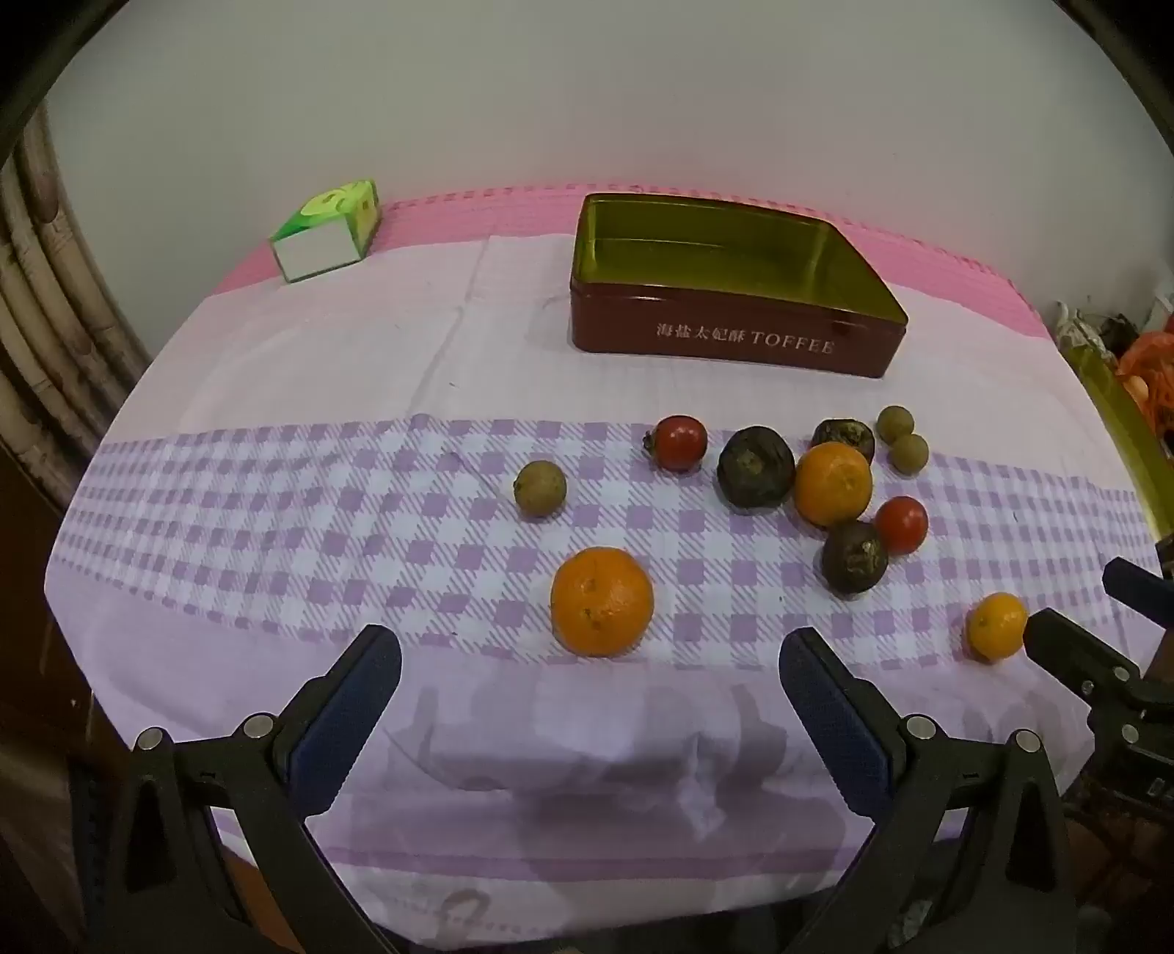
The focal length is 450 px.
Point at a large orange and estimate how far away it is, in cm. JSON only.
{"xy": [602, 600], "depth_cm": 16.2}
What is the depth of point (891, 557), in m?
0.201
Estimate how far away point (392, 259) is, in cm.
37.8
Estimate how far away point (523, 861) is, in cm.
11.8
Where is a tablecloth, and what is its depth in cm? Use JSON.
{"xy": [294, 470], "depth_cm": 23.4}
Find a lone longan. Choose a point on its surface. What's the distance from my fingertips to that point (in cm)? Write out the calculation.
Where the fingertips would meet: at (587, 613), depth ≈ 13.1 cm
Lone longan: at (540, 489), depth ≈ 20.3 cm
Ahead = object depth − fingertip depth = 20.3 − 13.1 = 7.2 cm
Right of the fingertips ≈ -2.2 cm
Down from the fingertips ≈ -3.8 cm
Total distance = √(ahead² + right² + down²) = √(7.2² + (-2.2)² + (-3.8)²) = 8.4 cm
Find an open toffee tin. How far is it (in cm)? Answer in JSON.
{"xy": [734, 338], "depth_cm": 26.5}
